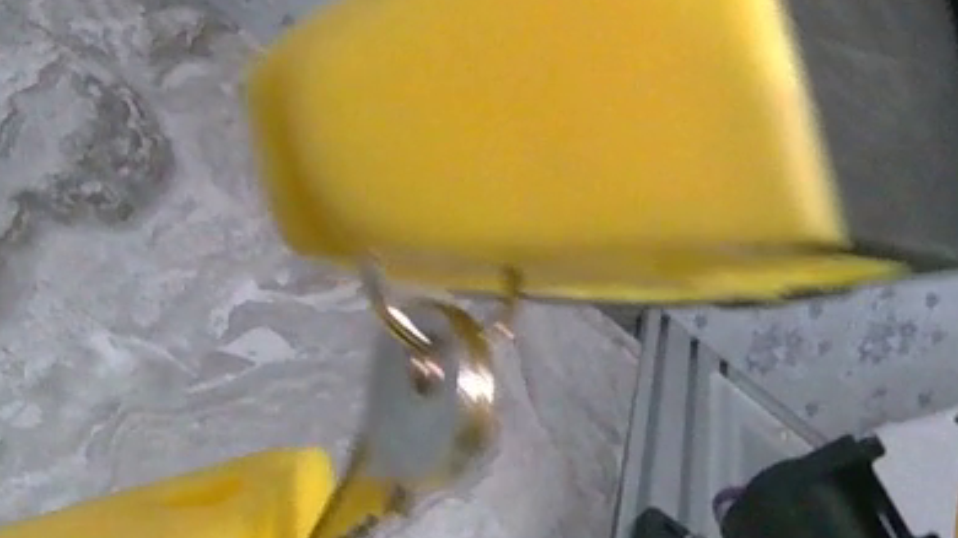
**Question:** Which way is the key from the gripper, left or right? Answer in a sentence.
**Answer:** I'm going with left.

**Question:** Need the vertical delta between the gripper's pointing axis and the key in gripper coordinates. Give it in inches. Tell me briefly.
**Answer:** Roughly 0.9 inches up.

**Question:** At what distance from the camera does the key appear in inches? Answer in a sentence.
**Answer:** The depth is 2.8 inches.

